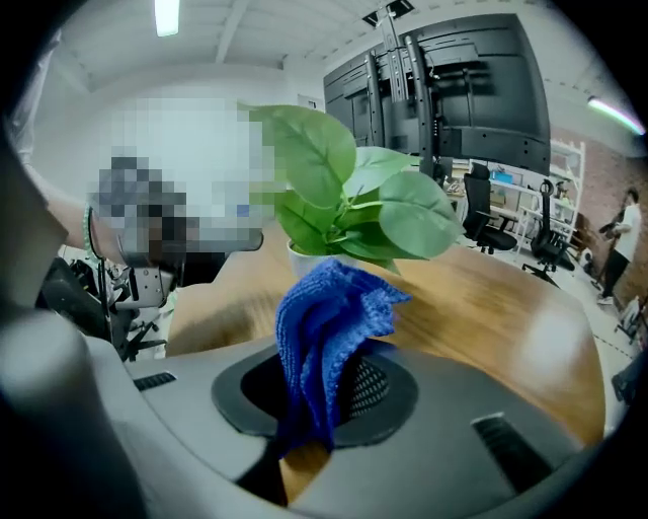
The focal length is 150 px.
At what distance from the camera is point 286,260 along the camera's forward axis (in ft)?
1.099

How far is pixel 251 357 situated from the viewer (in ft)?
0.210

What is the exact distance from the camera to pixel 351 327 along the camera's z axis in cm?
7.3

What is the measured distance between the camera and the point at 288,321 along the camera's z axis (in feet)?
0.233

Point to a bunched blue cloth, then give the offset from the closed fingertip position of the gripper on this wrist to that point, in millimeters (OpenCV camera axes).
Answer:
(329,329), offset (11, -13, -25)

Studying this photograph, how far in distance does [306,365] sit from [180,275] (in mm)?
190

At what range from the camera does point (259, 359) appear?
0.063 m

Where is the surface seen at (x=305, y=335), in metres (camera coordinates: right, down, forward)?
(-0.009, 0.042, 0.078)

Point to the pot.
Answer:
(301,261)

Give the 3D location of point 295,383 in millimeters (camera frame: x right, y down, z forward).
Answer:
(-15, 67, 68)

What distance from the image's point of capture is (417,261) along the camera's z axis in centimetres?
27.5

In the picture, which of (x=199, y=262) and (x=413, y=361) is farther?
(x=199, y=262)

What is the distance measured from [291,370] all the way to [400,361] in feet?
0.182

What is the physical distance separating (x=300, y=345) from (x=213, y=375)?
0.044 metres

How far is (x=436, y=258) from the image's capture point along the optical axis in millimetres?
273

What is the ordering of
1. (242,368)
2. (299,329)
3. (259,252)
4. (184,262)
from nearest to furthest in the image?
(242,368), (299,329), (184,262), (259,252)

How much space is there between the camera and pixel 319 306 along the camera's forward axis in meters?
0.076

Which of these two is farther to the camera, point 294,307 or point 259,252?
point 259,252

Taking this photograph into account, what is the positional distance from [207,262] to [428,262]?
36.9 centimetres
